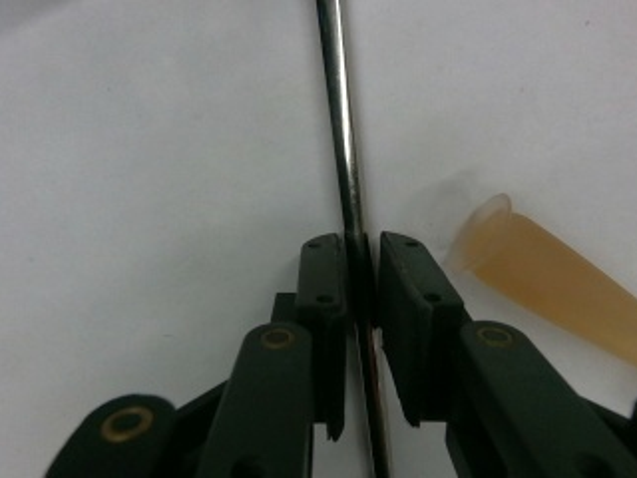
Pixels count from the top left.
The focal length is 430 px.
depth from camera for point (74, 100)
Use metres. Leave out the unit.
0.106
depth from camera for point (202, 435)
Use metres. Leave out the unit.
0.062
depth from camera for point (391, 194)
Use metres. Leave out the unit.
0.110
